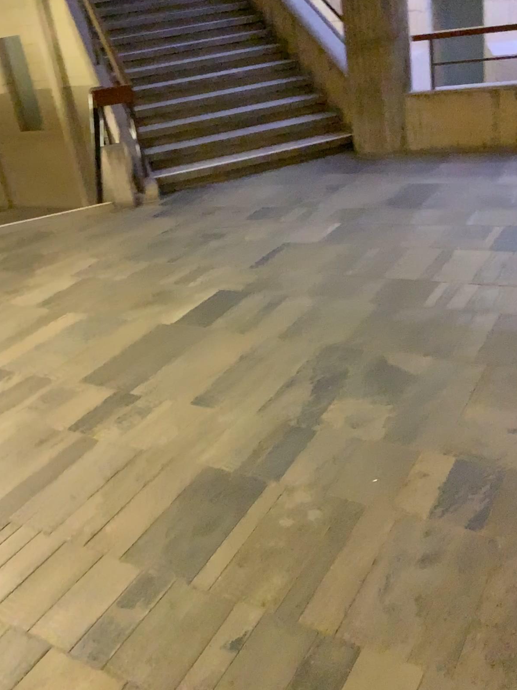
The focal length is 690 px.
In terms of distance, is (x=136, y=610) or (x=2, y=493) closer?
(x=136, y=610)

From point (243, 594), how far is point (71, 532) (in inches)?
25.0

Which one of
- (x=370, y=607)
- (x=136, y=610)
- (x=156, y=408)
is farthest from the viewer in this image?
(x=156, y=408)

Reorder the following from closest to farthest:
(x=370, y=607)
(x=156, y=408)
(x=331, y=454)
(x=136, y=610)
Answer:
(x=370, y=607), (x=136, y=610), (x=331, y=454), (x=156, y=408)

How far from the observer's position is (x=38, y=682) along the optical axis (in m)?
1.70

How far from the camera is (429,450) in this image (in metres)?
2.26

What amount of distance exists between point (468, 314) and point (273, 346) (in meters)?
0.89

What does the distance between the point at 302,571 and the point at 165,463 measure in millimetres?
725

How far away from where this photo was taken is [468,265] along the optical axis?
11.8ft

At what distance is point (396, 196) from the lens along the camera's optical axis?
484 cm

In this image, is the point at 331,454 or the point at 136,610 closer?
the point at 136,610

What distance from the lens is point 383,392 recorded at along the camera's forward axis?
8.59 ft

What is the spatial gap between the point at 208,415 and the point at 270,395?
0.83 feet

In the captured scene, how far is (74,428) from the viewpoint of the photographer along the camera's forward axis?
8.95 feet

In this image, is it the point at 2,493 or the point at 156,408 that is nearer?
the point at 2,493

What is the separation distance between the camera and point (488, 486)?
6.74 ft

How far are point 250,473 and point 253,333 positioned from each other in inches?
41.7

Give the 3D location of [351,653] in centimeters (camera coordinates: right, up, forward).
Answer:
(22, -71, 163)

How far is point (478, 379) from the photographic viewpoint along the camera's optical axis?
2592mm

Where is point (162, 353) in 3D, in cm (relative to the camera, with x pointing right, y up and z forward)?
(-44, -4, 320)

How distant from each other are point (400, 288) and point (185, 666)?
7.38 ft

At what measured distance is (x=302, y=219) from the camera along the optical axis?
4678mm

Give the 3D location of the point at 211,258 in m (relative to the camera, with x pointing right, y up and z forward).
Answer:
(-0.29, 0.54, 4.27)
